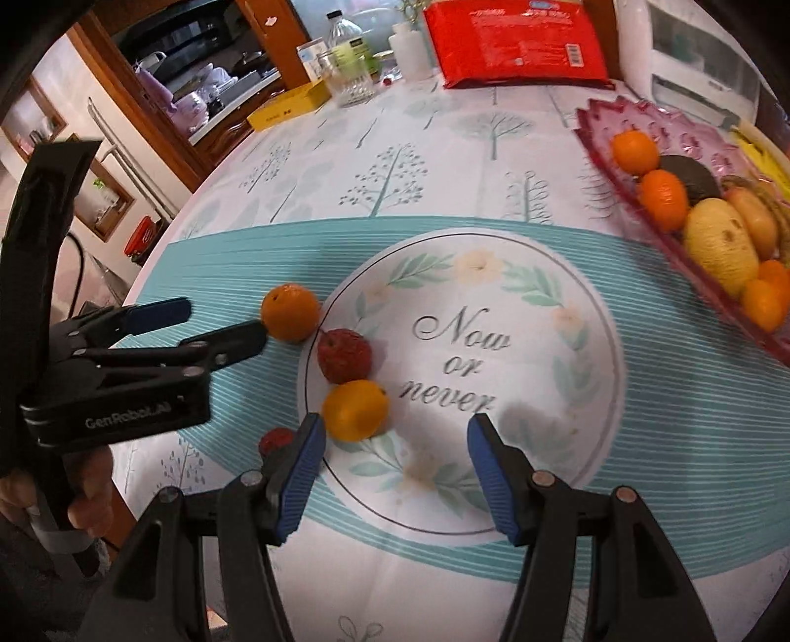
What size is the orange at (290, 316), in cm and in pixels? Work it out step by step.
True size ≈ 3.9 cm
Edges: (290, 283), (290, 341)
Size in pixels = 341 - 283 = 58 px
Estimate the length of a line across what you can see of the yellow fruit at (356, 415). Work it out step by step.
True size ≈ 3.0 cm
Edges: (347, 383), (364, 438)
Size in pixels = sqrt((364 - 347)^2 + (438 - 383)^2) = 58 px
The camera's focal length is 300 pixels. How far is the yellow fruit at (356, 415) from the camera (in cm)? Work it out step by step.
Distance = focal length * true size / size in pixels = 300 * 3.0 / 58 = 15.5 cm
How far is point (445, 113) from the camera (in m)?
0.306
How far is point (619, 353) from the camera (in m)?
0.141
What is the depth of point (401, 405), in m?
0.168
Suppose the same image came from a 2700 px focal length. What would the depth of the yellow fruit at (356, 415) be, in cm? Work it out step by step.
Distance = focal length * true size / size in pixels = 2700 * 3.0 / 58 = 139.7 cm
